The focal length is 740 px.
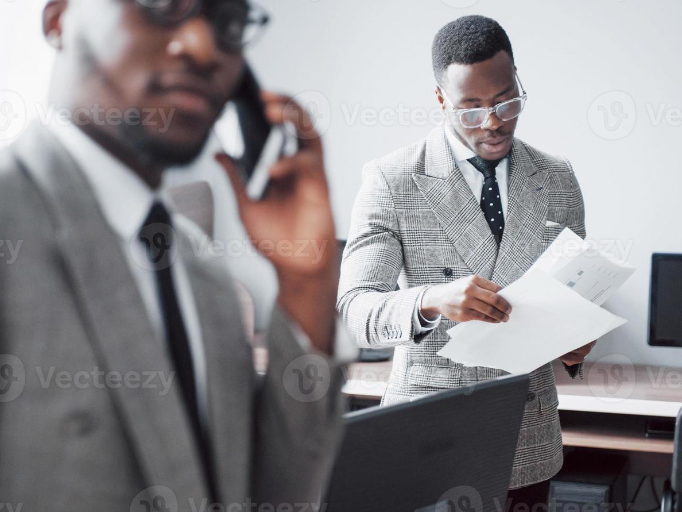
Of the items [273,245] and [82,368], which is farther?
[273,245]

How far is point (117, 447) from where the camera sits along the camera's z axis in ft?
1.38

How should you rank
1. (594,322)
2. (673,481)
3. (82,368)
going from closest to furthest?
(82,368) < (594,322) < (673,481)

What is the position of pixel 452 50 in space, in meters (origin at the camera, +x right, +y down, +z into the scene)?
(0.23, -0.43, 1.56)

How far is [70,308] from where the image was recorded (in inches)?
16.3

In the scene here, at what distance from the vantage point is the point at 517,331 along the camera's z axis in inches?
53.5

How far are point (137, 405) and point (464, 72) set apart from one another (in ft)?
4.09

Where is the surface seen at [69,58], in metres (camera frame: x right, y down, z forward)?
(-0.16, -0.12, 0.44)

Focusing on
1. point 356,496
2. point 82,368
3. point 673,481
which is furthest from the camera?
point 673,481

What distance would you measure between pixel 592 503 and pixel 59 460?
243 centimetres

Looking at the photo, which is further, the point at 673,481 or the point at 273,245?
the point at 673,481

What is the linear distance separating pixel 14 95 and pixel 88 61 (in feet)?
0.89

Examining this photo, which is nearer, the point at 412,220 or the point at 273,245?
the point at 273,245

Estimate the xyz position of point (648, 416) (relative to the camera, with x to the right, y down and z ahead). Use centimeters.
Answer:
(107, 55, 254)

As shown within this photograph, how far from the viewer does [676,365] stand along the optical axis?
3.02 metres

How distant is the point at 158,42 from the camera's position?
0.45 m

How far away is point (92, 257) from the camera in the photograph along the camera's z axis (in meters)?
0.42

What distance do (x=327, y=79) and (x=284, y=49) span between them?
0.24 meters

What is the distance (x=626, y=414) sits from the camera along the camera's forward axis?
271 cm

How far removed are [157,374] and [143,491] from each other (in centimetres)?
7

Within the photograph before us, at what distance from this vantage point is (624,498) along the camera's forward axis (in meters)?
2.88

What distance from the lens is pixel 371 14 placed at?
3351 mm

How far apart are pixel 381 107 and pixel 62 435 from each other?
3.13 meters
